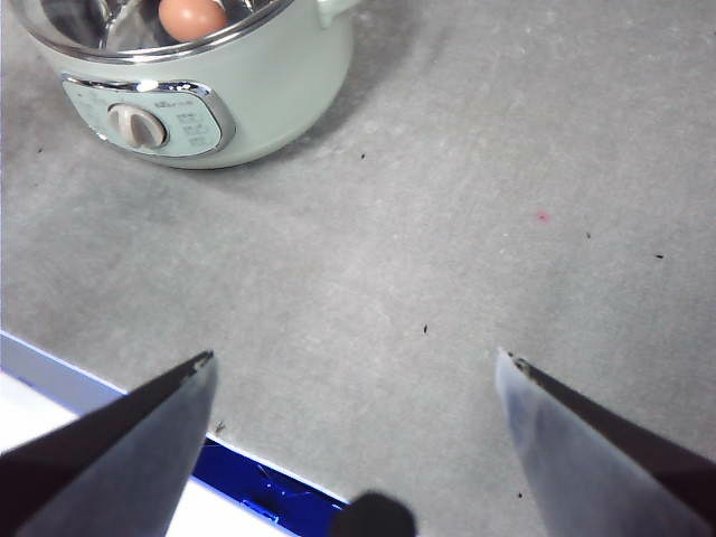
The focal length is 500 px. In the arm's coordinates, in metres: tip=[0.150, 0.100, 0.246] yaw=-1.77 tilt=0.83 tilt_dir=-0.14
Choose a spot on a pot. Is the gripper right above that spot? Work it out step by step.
Pot: at (267, 79)
Where the gripper would land: (386, 470)
Error right in the image ≈ -0.080 m
Error up in the image ≈ 0.250 m
Image right, in the arm's axes = (cos(yaw), sin(yaw)) = (cos(-1.77), sin(-1.77)) = (-0.198, -0.980)
Image up, in the arm's axes = (-sin(yaw), cos(yaw)) = (0.980, -0.198)
Move = error right × image right + error up × image up = -0.080 × (-0.198, -0.980) + 0.250 × (0.980, -0.198) = (0.261, 0.029) m
Target = tip + move = (0.150, 0.100) + (0.261, 0.029) = (0.411, 0.129) m
Distance to move = √(0.261² + 0.029²) = 0.263 m
Lined up (within 0.02 m)? 0.263 ≥ 0.02, so no
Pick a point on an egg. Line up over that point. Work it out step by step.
Egg: at (191, 17)
Where the gripper would land: (386, 470)
Error right in the image ≈ -0.155 m
Error up in the image ≈ 0.338 m
Image right, in the arm's axes = (cos(yaw), sin(yaw)) = (cos(-1.77), sin(-1.77)) = (-0.198, -0.980)
Image up, in the arm's axes = (-sin(yaw), cos(yaw)) = (0.980, -0.198)
Move = error right × image right + error up × image up = -0.155 × (-0.198, -0.980) + 0.338 × (0.980, -0.198) = (0.362, 0.085) m
Target = tip + move = (0.150, 0.100) + (0.362, 0.085) = (0.512, 0.185) m
Distance to move = √(0.362² + 0.085²) = 0.372 m
Lined up before the move (within 0.02 m)? 0.372 ≥ 0.02, so no
